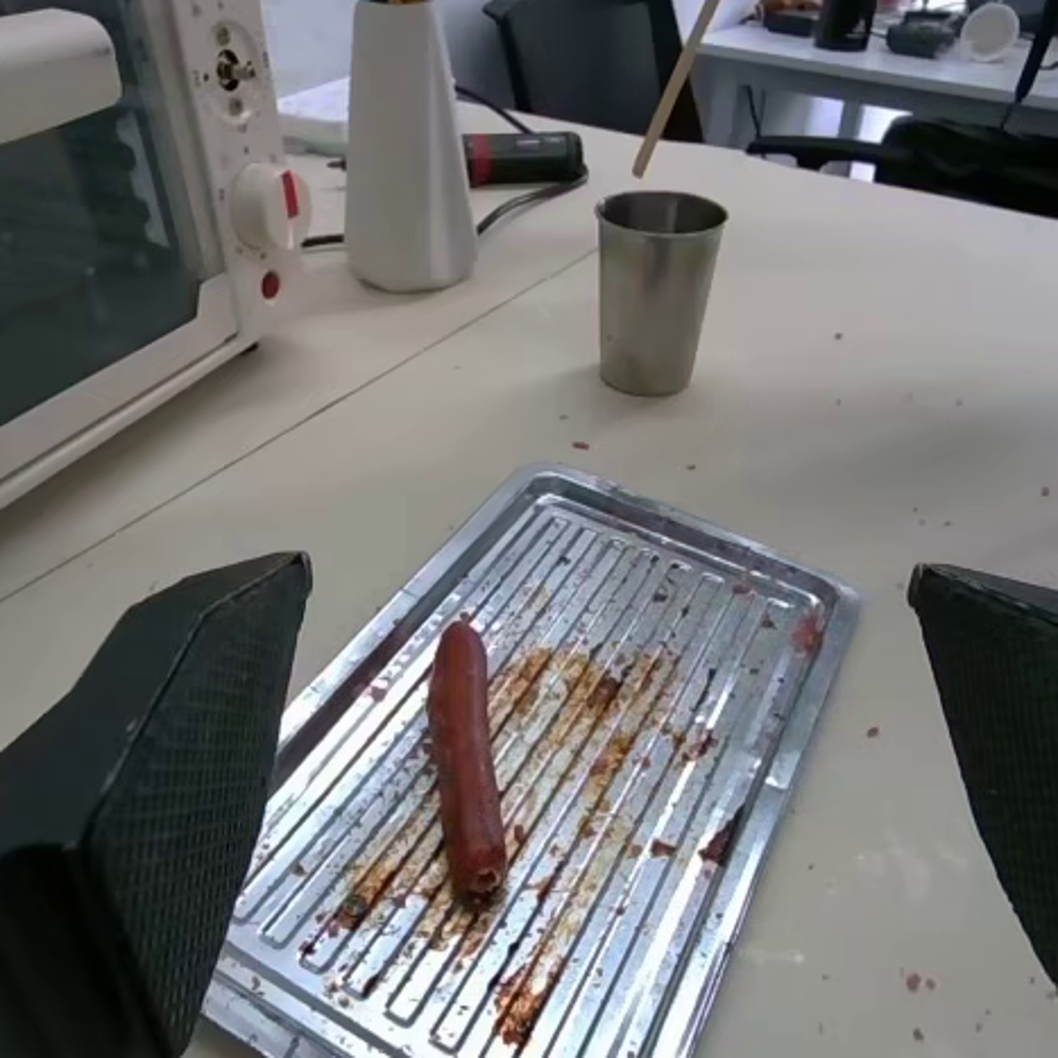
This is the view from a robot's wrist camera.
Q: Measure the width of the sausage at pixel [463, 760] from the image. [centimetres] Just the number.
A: 1.6
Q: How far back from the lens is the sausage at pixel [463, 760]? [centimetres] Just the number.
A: 25.5
